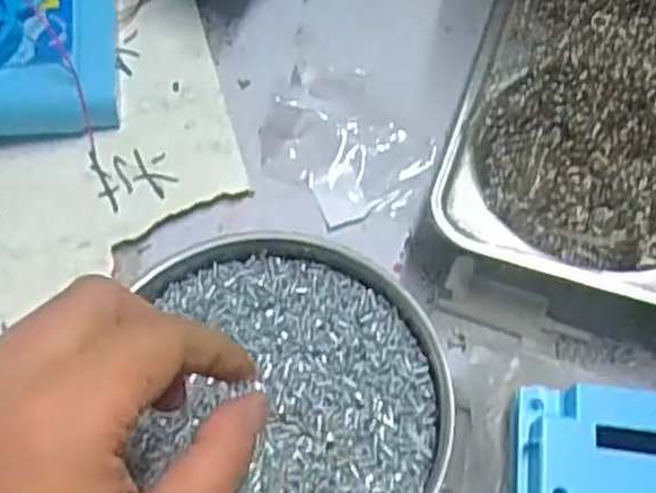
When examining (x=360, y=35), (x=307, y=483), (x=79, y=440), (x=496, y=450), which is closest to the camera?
(x=79, y=440)

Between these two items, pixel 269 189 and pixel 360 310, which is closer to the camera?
pixel 360 310

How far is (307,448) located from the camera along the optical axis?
1.028 ft

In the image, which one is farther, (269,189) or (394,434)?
(269,189)

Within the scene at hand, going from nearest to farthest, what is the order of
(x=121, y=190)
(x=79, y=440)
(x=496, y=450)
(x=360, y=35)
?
(x=79, y=440)
(x=496, y=450)
(x=121, y=190)
(x=360, y=35)

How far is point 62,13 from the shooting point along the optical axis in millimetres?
380

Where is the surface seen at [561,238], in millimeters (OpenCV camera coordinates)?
(87, -3, 313)

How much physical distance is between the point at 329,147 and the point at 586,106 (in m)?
0.11

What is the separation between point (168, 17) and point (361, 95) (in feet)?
0.34

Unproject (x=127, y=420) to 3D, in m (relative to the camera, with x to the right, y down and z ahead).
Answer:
(-0.052, 0.044, 0.217)

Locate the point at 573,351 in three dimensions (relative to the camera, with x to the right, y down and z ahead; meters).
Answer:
(0.097, 0.041, 0.333)

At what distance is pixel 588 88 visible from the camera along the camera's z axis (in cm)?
33.5

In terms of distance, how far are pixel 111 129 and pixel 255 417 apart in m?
0.18

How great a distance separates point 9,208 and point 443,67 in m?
0.21

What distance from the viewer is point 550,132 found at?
1.087ft

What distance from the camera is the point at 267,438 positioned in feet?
1.04

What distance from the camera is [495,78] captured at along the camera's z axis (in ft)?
1.13

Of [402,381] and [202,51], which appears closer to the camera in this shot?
[402,381]

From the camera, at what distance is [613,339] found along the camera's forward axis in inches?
13.05

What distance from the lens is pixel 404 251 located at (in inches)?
14.01

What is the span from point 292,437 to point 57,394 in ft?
0.39

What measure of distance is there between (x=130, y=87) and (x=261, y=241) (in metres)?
0.11

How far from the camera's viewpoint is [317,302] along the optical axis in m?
0.33
